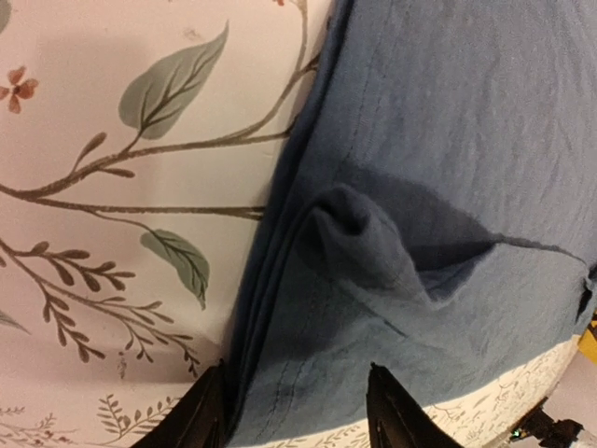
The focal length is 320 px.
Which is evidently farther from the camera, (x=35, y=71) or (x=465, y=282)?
(x=465, y=282)

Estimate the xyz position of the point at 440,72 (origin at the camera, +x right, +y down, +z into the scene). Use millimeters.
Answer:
(49, -49, 91)

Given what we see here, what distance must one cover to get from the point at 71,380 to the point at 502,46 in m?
0.204

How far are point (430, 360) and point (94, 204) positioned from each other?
6.38 inches

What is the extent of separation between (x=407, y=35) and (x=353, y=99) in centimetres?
3.0

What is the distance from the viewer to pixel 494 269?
5.65 inches

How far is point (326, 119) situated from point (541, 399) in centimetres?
90.3

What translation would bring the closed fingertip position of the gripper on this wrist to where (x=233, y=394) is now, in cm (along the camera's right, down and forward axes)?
(-2.2, 1.0, 0.6)

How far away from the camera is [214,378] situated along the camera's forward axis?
0.082m

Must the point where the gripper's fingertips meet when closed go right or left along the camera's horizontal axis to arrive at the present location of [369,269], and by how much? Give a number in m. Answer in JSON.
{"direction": "right", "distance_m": 0.022}

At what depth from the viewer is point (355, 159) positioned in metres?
0.089

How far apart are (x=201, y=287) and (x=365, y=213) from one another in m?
0.050

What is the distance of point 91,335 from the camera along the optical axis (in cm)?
7.5

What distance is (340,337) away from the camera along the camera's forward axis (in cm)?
10.9

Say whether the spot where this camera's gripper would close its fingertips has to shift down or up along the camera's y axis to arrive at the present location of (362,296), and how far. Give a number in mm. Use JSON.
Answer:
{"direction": "up", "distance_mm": 26}

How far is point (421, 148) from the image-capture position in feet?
0.321

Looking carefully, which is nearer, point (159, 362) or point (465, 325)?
point (159, 362)

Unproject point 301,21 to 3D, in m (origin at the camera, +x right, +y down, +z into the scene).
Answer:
(0.002, -0.051, 0.071)

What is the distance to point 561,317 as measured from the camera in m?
0.264

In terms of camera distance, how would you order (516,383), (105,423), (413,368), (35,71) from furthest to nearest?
1. (516,383)
2. (413,368)
3. (105,423)
4. (35,71)

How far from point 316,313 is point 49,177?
0.285ft

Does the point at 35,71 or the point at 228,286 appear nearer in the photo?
the point at 35,71

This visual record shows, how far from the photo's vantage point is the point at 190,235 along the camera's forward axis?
7.9cm

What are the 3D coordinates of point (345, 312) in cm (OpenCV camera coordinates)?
(1.7, 3.2, 10.5)

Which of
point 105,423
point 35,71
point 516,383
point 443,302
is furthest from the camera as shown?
point 516,383

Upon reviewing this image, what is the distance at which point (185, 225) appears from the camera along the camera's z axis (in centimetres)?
7.7

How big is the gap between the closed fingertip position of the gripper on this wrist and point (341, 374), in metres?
0.032
